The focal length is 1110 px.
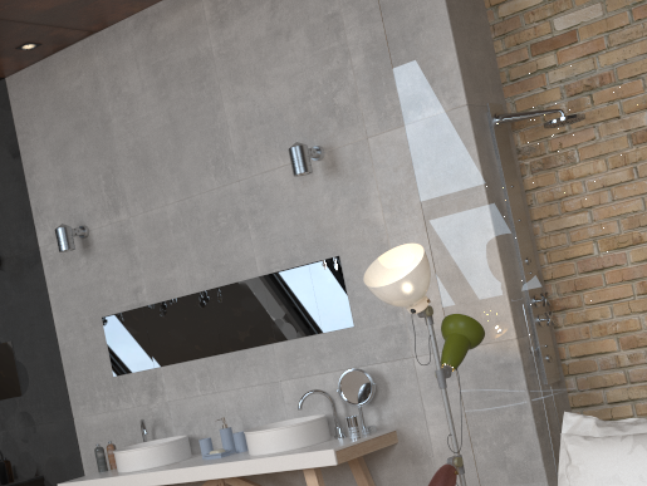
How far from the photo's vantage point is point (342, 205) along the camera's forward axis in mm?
5793

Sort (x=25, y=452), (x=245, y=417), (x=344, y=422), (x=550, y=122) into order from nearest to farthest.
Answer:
(x=550, y=122) → (x=344, y=422) → (x=245, y=417) → (x=25, y=452)

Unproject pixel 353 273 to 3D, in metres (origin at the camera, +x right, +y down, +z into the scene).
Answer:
(0.15, 0.16, 5.77)

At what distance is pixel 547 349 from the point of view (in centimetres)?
450

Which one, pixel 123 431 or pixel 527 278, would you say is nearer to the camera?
pixel 527 278

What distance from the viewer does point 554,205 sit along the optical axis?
4457 mm

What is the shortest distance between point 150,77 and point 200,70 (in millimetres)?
387

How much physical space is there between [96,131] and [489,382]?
325 cm

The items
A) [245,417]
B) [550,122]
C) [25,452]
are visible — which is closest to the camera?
[550,122]

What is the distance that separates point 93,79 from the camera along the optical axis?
6791 mm

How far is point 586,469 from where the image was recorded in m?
3.83

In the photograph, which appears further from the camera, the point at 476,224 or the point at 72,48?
the point at 72,48

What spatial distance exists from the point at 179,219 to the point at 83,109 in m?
1.01

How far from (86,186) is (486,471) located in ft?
11.0

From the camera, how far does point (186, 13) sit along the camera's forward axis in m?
6.34

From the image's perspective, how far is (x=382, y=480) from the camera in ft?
18.8

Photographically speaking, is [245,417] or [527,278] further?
[245,417]

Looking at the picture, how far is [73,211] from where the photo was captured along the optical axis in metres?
6.96

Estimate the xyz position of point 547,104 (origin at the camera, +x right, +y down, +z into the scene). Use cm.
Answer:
(87, -54, 446)

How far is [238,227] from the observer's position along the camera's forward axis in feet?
20.3

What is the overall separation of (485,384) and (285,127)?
199 cm

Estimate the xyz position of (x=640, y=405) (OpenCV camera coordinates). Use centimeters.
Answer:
(121, 62, 429)

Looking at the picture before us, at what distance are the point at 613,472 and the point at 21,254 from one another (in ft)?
14.6
